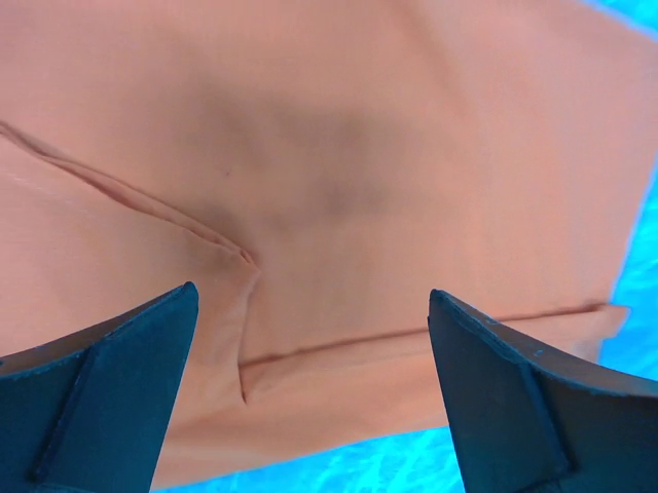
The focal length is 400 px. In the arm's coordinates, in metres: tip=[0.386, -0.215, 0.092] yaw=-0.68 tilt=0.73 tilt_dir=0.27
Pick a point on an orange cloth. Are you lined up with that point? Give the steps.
Orange cloth: at (392, 151)
Going straight down, the gripper lands at: (251, 242)
Error right in the image ~ 0.085 m
Error up in the image ~ 0.046 m
Image right, in the arm's axes = (cos(yaw), sin(yaw)) = (cos(-0.68), sin(-0.68)) = (0.778, -0.629)
Image up, in the arm's axes = (-sin(yaw), cos(yaw)) = (0.629, 0.778)
Move = error right * image right + error up * image up = 0.085 * (0.778, -0.629) + 0.046 * (0.629, 0.778) = (0.095, -0.018) m
Target = tip + move = (0.386, -0.215) + (0.095, -0.018) = (0.481, -0.233) m
Distance to move = sqrt(0.095**2 + (-0.018)**2) = 0.097 m
Lined up (within 0.02 m)? 0.097 >= 0.02, so no
